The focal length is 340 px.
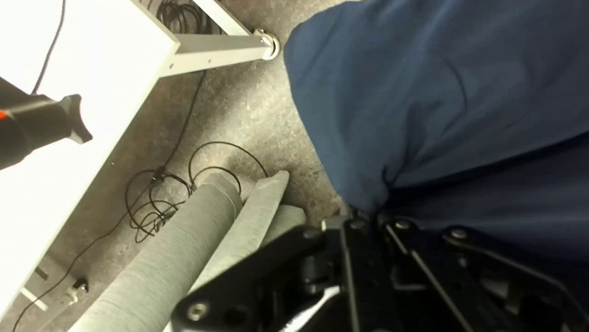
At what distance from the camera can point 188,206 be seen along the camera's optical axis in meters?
1.16

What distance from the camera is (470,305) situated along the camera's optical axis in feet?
0.26

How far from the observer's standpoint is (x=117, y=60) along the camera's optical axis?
1.586 ft

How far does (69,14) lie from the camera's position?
0.46 m

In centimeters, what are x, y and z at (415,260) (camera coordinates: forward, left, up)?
(10.0, -3.5, -2.8)

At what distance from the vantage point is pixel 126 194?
1638 millimetres

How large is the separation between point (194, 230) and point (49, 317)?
4.843 ft

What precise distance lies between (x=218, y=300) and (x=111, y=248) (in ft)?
6.53

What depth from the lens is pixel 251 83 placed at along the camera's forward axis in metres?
1.32

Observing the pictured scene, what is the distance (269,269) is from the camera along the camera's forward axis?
0.10 metres

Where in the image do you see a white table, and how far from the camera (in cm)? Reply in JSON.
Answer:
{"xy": [60, 152], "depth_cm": 55.5}

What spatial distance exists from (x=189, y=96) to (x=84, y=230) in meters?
0.99

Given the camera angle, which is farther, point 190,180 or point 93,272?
point 93,272

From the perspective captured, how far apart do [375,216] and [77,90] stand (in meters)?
0.53

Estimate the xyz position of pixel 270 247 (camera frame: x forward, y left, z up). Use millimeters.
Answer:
(113, 8, -27)

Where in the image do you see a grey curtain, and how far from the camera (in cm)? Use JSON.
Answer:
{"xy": [175, 258], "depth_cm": 92.1}

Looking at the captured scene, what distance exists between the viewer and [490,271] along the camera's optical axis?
10.8 cm

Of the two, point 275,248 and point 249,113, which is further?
point 249,113

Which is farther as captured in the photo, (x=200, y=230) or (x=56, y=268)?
(x=56, y=268)
